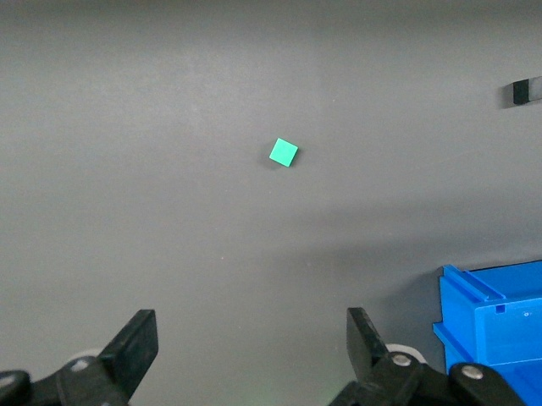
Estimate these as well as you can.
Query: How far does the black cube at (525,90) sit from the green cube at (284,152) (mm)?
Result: About 393 mm.
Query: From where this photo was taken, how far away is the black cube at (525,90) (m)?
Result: About 0.51 m.
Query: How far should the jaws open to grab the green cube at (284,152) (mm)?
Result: About 39 mm.
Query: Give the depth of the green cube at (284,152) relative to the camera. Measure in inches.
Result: About 21 in.
